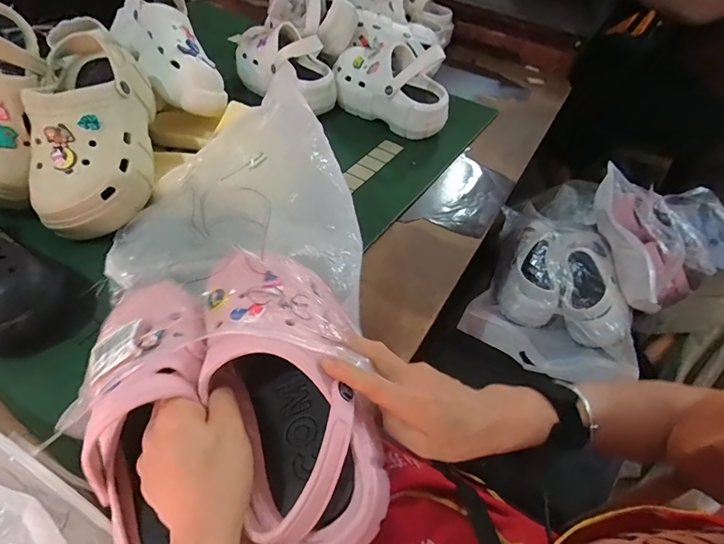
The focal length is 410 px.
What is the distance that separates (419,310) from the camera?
499 mm

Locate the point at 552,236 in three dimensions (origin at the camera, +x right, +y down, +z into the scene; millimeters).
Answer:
(395, -74, 843)

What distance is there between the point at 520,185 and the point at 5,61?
1.555 metres

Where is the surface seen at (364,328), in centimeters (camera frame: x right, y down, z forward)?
(0.3, 6.7, 48.2)

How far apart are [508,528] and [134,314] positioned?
444 mm

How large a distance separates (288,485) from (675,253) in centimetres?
72.9

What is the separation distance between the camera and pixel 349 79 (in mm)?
748

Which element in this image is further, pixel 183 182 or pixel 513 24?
pixel 513 24

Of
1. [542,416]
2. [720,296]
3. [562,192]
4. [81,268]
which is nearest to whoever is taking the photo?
[542,416]

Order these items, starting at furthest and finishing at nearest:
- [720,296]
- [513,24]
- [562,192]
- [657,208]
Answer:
[562,192]
[513,24]
[657,208]
[720,296]

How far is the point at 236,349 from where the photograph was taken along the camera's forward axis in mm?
290

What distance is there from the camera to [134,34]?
65.8 centimetres

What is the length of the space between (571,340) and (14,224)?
0.909 metres

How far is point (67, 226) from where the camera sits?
18.83 inches

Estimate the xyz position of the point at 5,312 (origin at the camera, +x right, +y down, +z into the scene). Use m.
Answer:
(-0.347, 0.039, 0.393)

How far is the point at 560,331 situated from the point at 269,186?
0.634 metres

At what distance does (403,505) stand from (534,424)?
26.2 centimetres

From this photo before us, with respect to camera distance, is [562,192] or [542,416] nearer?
[542,416]

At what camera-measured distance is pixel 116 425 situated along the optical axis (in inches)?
10.43

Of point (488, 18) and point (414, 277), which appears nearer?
point (414, 277)

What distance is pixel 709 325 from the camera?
0.666 metres

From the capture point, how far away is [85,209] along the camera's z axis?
1.553ft

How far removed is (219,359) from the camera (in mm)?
290
